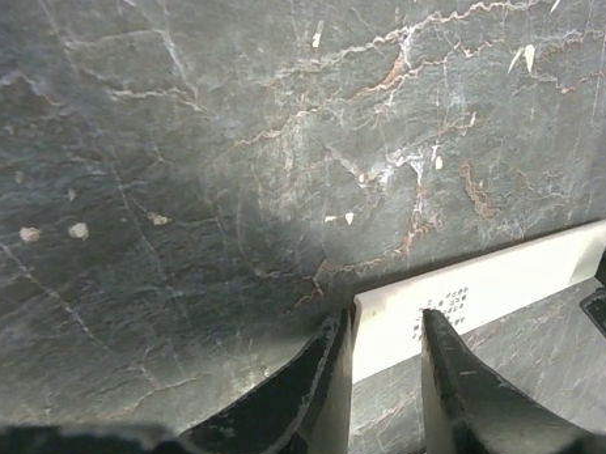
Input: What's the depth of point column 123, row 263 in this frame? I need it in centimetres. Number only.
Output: 10.8
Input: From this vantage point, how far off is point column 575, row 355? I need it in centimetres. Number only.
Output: 28.1
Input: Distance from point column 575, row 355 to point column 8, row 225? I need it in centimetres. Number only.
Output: 27.5
